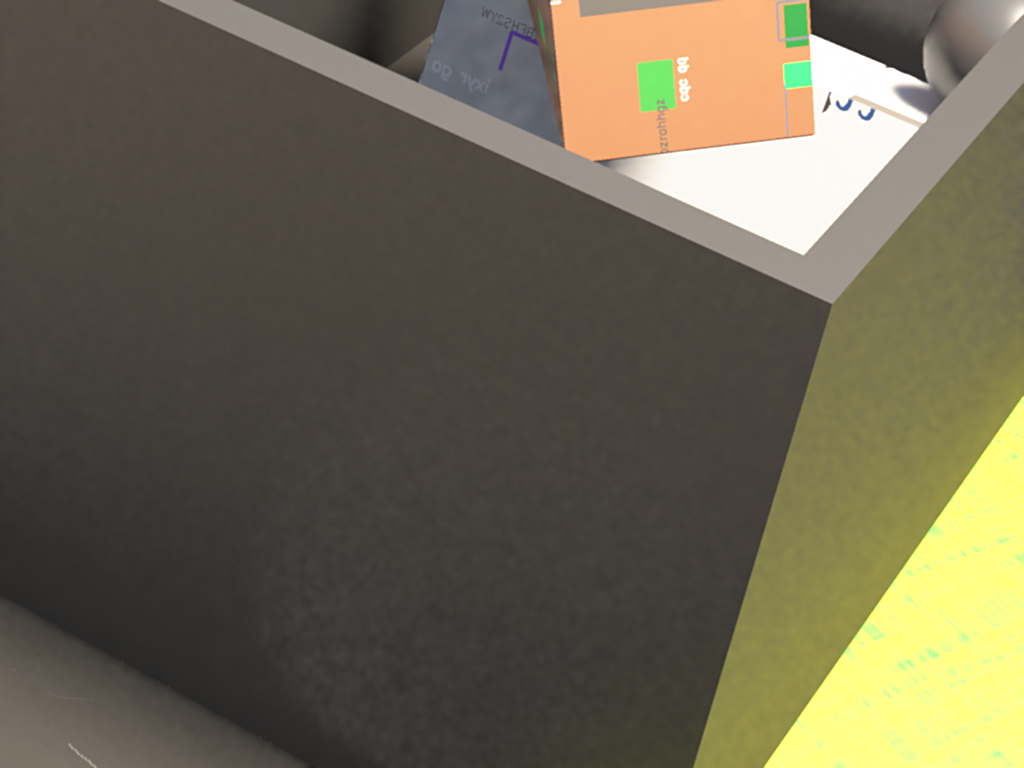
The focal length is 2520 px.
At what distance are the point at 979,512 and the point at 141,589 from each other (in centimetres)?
30.0

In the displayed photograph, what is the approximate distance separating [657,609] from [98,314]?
6.72 inches

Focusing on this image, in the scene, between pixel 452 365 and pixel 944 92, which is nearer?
pixel 452 365

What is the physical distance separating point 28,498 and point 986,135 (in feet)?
0.95

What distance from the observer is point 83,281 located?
66.8 centimetres

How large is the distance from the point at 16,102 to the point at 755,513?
218 millimetres

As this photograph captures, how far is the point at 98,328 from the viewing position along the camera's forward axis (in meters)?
0.67

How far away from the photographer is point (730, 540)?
1.970 ft

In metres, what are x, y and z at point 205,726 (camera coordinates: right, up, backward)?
(-0.088, -0.099, -0.726)

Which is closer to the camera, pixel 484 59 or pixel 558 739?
pixel 558 739

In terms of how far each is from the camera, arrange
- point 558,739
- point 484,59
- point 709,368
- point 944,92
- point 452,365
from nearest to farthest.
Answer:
1. point 709,368
2. point 452,365
3. point 558,739
4. point 944,92
5. point 484,59

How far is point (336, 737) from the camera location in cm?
70.8

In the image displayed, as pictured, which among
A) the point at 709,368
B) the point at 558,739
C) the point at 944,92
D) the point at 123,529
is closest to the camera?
the point at 709,368

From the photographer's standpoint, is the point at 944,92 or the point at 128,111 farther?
the point at 944,92

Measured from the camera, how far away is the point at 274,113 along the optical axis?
23.86 inches

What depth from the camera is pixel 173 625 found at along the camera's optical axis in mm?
719

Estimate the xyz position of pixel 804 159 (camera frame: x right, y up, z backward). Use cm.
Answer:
(10.3, 7.9, -88.5)

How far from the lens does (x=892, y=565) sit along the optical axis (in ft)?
2.64

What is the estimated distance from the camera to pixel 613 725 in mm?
651

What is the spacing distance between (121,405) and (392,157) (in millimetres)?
133

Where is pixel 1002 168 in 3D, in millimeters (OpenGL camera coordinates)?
(130, 57, -671)

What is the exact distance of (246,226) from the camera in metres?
0.63

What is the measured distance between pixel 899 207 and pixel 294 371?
0.529 ft
